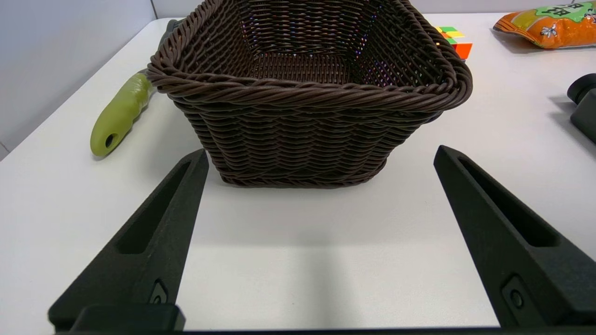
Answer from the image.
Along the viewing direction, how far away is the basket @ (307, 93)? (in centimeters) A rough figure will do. 16 cm
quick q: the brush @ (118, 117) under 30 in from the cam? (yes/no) yes
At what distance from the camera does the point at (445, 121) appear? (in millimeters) 322 mm
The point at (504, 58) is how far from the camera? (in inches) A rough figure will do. 17 in
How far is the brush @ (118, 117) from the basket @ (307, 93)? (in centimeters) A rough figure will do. 23 cm
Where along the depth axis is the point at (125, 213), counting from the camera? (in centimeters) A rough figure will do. 23 cm
